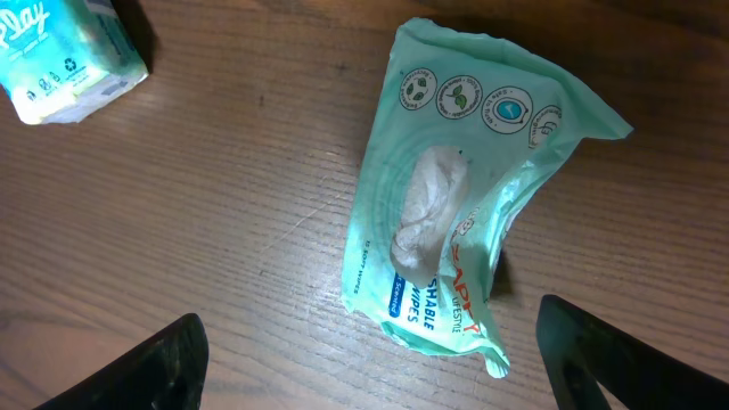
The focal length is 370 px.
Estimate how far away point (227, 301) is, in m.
0.187
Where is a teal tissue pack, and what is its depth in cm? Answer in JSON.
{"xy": [72, 66], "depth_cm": 14.5}
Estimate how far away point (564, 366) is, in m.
0.084
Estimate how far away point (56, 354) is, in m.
0.225
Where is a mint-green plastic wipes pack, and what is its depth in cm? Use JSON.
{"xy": [486, 113], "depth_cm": 10.9}
